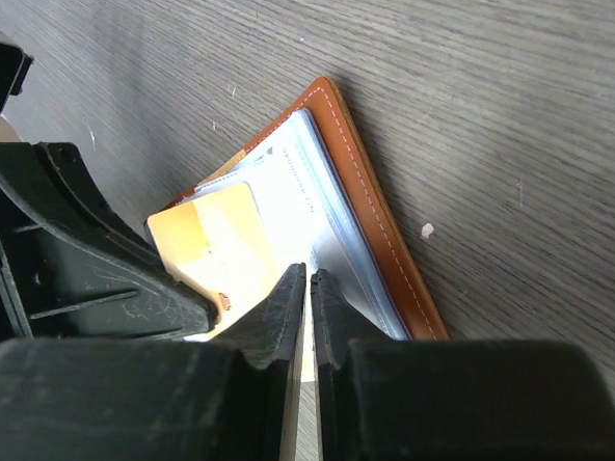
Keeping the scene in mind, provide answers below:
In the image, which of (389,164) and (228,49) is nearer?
(389,164)

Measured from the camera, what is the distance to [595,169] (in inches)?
3.48

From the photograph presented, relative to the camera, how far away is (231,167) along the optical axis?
0.163 metres

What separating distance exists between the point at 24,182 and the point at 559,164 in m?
0.199

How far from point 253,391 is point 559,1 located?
0.325ft

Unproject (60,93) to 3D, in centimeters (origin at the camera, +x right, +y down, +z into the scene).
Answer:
(-20.2, -11.2, 33.3)

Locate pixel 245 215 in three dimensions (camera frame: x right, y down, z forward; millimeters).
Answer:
(-24, -6, 158)

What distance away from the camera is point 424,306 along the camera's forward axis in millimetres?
125

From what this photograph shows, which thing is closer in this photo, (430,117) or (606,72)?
(606,72)

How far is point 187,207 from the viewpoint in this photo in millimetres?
168

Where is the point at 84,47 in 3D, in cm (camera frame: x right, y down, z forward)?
(-15.0, -12.4, 27.3)

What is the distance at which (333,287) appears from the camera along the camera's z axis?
120 mm

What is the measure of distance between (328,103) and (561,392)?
11.0cm

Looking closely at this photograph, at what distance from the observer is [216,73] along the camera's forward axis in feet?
0.583

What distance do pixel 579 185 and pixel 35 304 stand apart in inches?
8.19

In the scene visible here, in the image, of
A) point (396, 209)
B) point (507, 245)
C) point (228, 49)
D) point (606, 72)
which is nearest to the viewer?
point (606, 72)

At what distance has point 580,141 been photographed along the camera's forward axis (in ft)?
0.292

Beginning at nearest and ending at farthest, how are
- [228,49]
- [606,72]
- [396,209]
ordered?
[606,72] → [396,209] → [228,49]

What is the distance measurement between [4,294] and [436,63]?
19.5 cm

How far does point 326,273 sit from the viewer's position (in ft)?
0.441

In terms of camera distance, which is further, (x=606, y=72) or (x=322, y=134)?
(x=322, y=134)

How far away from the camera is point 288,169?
0.142m

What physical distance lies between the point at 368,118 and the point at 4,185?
0.494 ft
